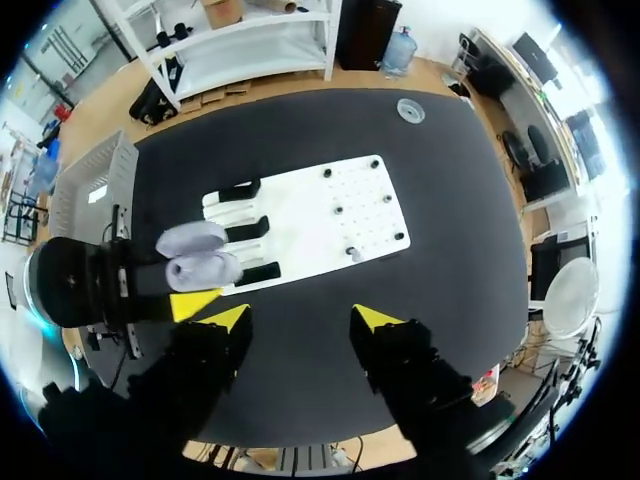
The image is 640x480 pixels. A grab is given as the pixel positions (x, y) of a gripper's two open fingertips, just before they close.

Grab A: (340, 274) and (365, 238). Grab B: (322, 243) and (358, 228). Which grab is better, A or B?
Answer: A

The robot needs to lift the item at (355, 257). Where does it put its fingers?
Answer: [[340, 260], [361, 248]]

